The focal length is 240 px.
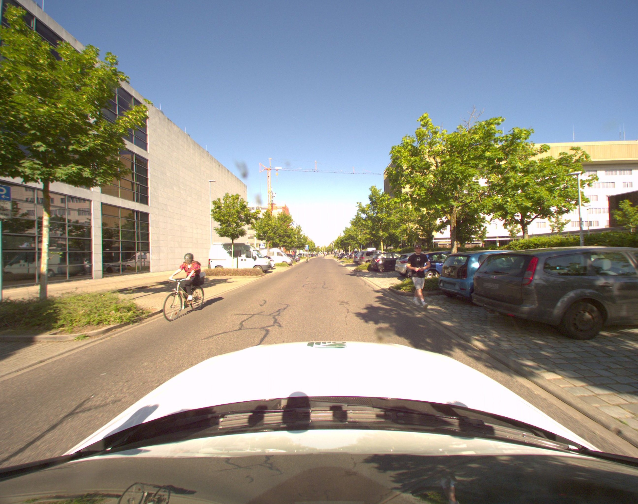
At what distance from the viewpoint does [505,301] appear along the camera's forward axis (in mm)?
4386

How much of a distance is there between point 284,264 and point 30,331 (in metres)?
25.0

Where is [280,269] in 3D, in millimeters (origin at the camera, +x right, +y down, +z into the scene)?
(-4743, 1995, 26195)

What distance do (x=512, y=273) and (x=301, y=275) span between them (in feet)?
42.8

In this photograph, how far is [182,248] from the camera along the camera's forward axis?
26275 mm

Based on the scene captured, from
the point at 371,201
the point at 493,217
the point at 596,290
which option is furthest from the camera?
the point at 371,201

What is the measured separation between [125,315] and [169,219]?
2196 cm

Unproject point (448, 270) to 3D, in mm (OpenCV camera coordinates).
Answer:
(3772, 595, 7206)

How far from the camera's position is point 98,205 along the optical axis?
54.7 ft

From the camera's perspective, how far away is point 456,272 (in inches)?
269

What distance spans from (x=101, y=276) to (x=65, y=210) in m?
4.73

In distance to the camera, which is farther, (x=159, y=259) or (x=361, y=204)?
(x=159, y=259)

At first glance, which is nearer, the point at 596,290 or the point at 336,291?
the point at 596,290

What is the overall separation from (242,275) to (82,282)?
9.02 meters

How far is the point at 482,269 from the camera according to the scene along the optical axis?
16.9 ft

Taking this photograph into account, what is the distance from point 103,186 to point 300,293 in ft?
21.7

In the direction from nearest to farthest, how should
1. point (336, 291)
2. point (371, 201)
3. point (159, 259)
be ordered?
point (336, 291)
point (371, 201)
point (159, 259)

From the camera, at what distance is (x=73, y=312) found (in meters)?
5.41

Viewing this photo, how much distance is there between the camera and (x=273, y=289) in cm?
1052

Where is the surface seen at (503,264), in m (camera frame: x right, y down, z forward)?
(3.50, 0.27, 4.65)

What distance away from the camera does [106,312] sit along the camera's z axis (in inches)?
216

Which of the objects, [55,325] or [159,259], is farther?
[159,259]

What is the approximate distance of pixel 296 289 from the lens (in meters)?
10.2
